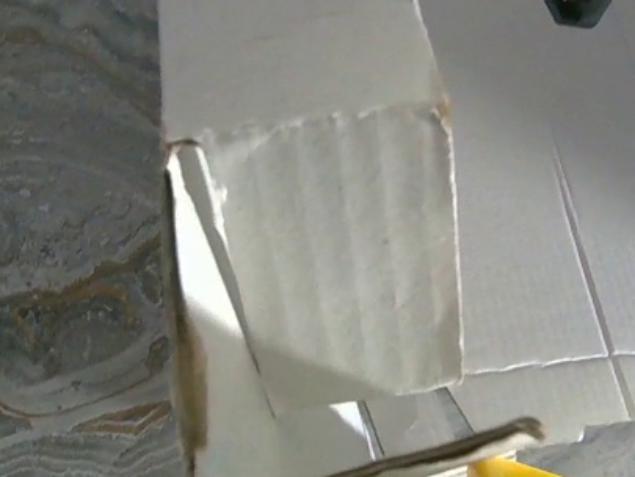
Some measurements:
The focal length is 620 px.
the surface at x=192, y=10 depth estimate (meters) ... 0.069
the surface at x=620, y=374 depth beyond the surface at x=436, y=333 (meters) ... 0.141
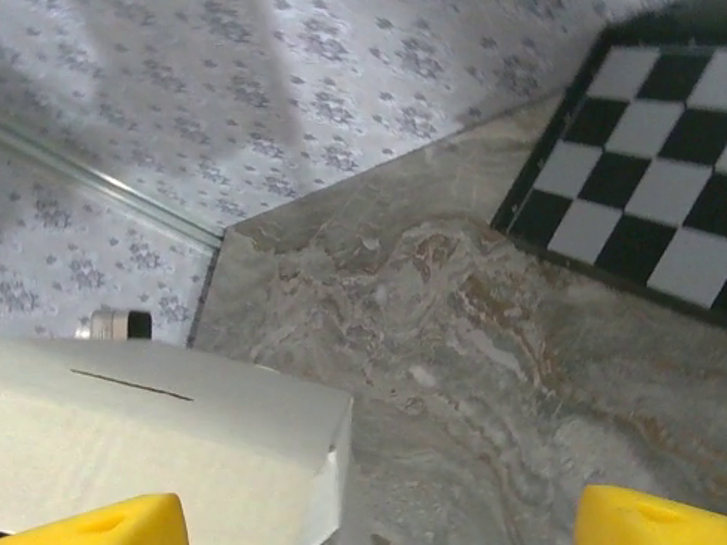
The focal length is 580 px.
the surface at x=581, y=42 depth estimate (meters) ... 0.469
the surface at x=334, y=279 depth beyond the surface at x=249, y=544 (meters) ... 0.498
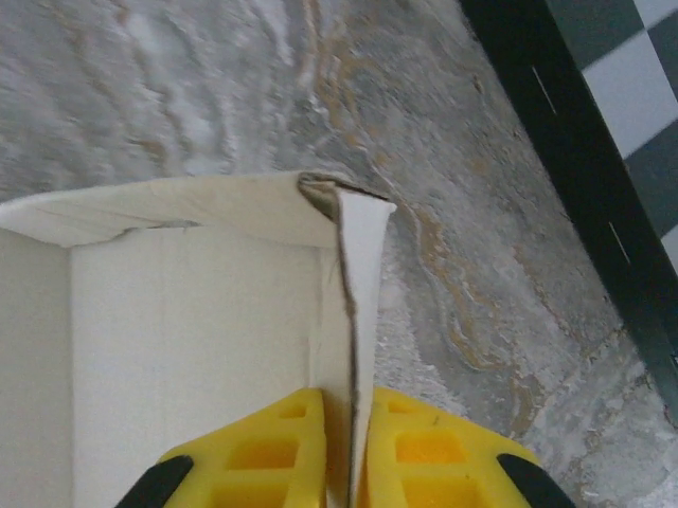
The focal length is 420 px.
the surface at x=436, y=301 depth estimate (meters) ... 0.192
the surface at x=57, y=151 depth beyond the surface at x=230, y=437 (meters) ... 0.077
